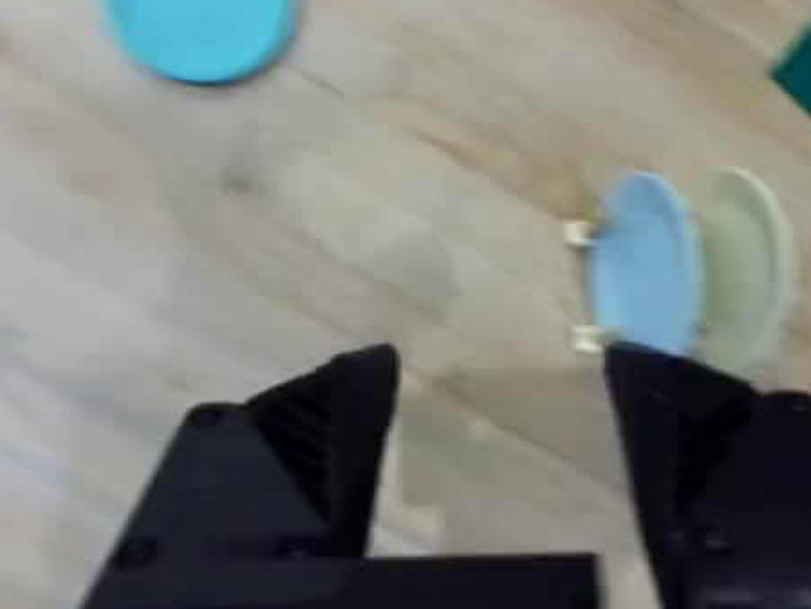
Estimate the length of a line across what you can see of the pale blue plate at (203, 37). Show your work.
Real size ≈ 10.4 cm
Edges: (118, 37), (291, 37)
Apparent size = 291 - 118 = 173 px
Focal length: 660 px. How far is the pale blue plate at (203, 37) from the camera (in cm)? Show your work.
Distance from the camera = focal length × real size / apparent size = 660 × 10.4 / 173 = 39.7 cm
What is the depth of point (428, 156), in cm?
43.2
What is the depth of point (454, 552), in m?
0.413
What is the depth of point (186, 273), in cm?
40.9
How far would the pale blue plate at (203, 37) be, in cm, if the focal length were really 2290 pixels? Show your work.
Distance from the camera = focal length × real size / apparent size = 2290 × 10.4 / 173 = 137.7 cm
